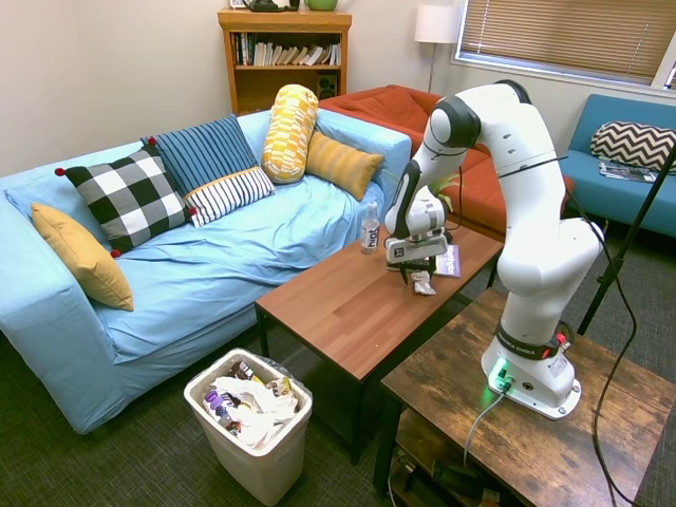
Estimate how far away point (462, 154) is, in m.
0.995
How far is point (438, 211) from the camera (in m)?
1.180
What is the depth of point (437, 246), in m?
1.351
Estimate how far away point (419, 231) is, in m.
1.182
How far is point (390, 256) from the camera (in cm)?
134.1
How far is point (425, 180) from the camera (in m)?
1.046
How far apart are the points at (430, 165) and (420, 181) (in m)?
0.046
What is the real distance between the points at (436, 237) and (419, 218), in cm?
18.7
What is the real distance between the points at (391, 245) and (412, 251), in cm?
7.6
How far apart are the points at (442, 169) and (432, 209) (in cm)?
17.5
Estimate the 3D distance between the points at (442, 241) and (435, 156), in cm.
39.9
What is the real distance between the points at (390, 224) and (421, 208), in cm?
9.8
